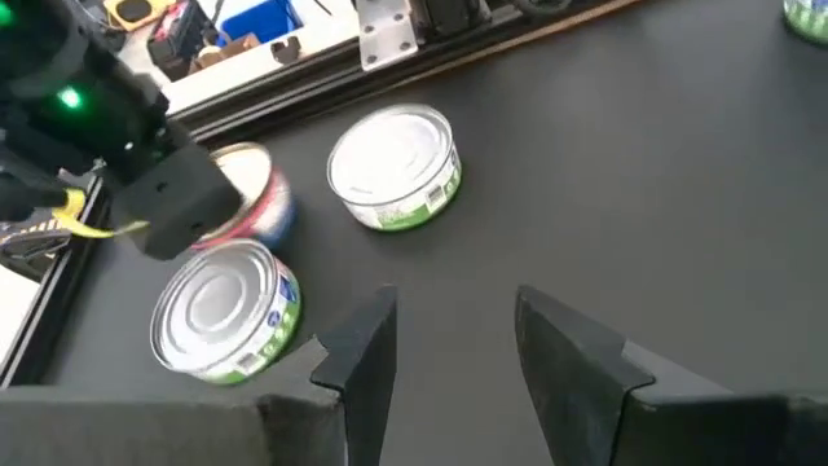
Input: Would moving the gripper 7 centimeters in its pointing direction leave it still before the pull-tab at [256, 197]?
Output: yes
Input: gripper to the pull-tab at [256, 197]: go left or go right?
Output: left
